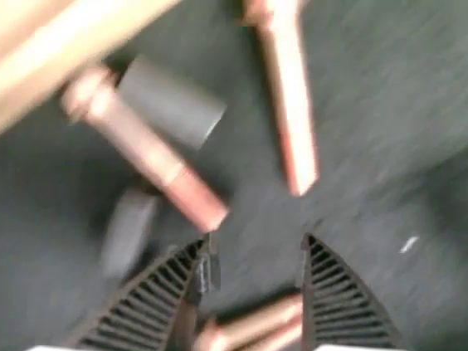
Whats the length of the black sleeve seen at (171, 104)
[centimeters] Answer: Around 3.4 centimeters long.
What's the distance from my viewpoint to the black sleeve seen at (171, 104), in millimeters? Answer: Around 127 millimeters.
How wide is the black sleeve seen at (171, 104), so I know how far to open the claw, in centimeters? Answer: About 1.9 centimeters, judging by the image.
